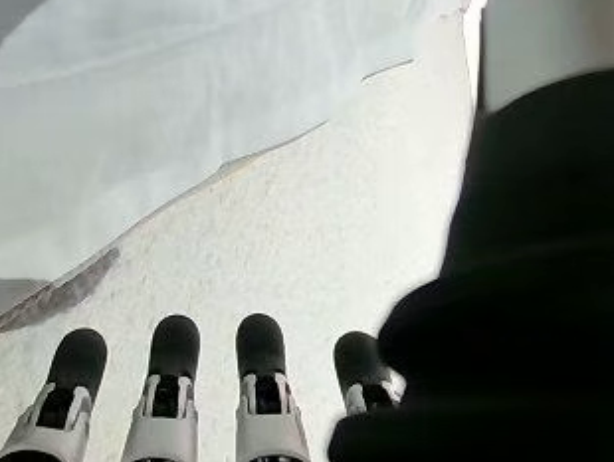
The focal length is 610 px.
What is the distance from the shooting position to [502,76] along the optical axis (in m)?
0.069

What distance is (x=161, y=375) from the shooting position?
0.479ft

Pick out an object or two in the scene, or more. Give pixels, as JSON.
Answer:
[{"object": "textured mattress cover", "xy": [238, 260]}]

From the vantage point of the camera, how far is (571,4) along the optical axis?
0.065 m

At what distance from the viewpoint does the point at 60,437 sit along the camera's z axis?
0.120m

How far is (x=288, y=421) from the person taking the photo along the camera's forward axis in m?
0.135

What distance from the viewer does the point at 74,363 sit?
0.461 ft

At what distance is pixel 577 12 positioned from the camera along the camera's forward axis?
2.53 inches
